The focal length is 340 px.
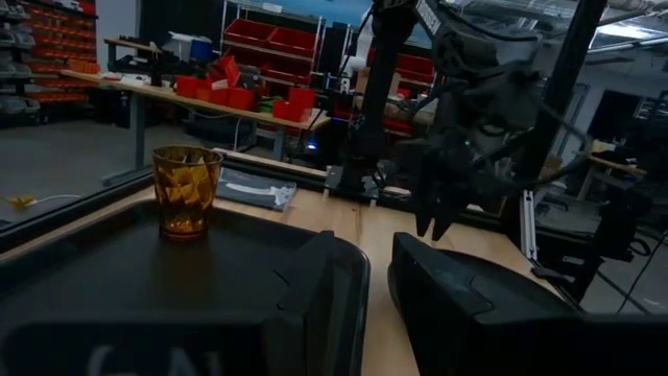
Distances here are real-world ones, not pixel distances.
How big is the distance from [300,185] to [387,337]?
0.503 m

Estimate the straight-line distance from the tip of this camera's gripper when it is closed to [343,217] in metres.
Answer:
0.572

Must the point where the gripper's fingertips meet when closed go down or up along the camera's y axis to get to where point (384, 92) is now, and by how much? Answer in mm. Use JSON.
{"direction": "up", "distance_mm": 218}

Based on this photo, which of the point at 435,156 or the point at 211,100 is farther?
the point at 211,100

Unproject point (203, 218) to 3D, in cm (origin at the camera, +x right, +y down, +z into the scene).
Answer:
(-19.1, 3.9, 48.4)

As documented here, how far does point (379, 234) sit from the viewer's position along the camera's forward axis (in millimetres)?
636

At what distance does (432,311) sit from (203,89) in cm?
306.2

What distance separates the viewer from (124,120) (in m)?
4.642

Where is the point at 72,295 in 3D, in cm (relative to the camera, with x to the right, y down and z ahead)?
(-25.6, 10.1, 32.4)

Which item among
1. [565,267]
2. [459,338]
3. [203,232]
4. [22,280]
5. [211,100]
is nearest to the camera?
[459,338]

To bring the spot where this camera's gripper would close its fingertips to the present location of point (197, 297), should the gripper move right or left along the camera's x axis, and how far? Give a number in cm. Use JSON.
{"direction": "left", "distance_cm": 15.8}

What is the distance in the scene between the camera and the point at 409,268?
8.7cm

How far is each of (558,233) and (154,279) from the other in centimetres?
81.7

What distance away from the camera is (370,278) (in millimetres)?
450

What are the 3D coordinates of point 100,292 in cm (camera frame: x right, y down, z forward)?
(-23.8, 10.3, 33.8)

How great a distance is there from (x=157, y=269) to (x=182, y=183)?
11.9 centimetres

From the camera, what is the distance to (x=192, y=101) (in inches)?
107.02

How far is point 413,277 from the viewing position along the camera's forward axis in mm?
83

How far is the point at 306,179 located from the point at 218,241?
1.270 feet

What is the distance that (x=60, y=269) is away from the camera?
0.353 metres

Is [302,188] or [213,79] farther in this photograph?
[213,79]

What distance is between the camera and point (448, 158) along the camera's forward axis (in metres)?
0.415

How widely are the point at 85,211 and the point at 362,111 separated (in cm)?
51.1

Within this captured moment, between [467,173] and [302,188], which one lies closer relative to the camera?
[467,173]

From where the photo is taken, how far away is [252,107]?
2.771m

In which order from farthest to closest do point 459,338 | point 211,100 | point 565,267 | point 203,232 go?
point 211,100 > point 565,267 > point 203,232 > point 459,338

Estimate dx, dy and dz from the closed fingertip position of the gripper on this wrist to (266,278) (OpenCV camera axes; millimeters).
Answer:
(-96, 88, 305)
